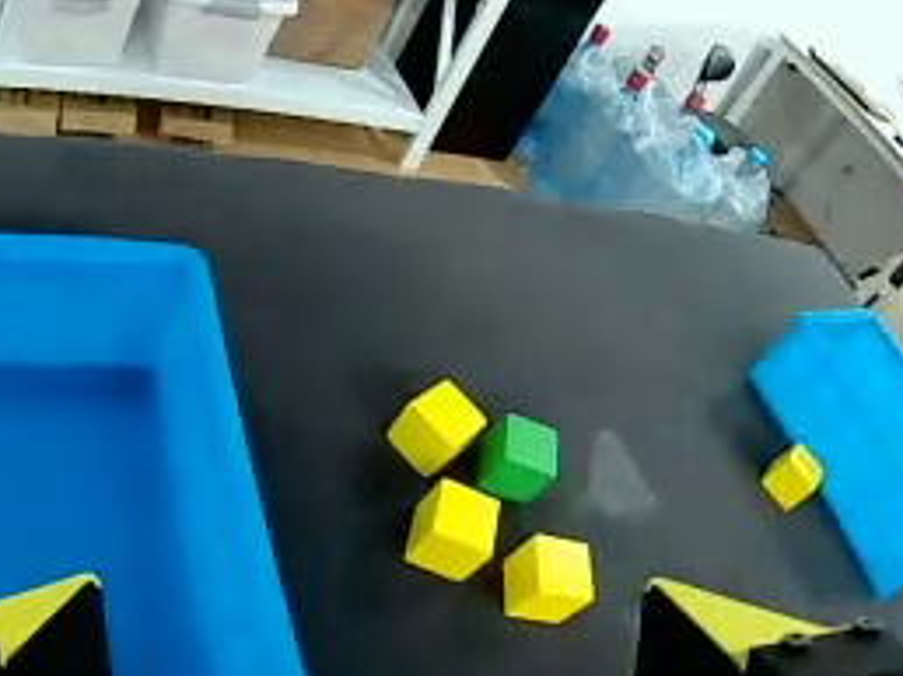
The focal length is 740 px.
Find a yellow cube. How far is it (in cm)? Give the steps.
Pixel: (456, 523)
Opposite edges: (441, 571), (468, 488)
Apparent size = √((468 - 441)² + (571 - 488)²) = 87 px
True size ≈ 3.9 cm
Depth = focal length × true size / apparent size = 740 × 3.9 / 87 = 33.2 cm
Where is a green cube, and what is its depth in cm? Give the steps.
Pixel: (519, 464)
Opposite edges: (505, 500), (531, 420)
Apparent size = √((531 - 505)² + (500 - 420)²) = 84 px
True size ≈ 4.2 cm
Depth = focal length × true size / apparent size = 740 × 4.2 / 84 = 37.0 cm
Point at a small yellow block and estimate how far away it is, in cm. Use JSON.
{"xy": [551, 569], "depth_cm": 30.9}
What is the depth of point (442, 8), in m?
1.76
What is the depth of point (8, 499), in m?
0.26
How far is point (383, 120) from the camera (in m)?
1.77
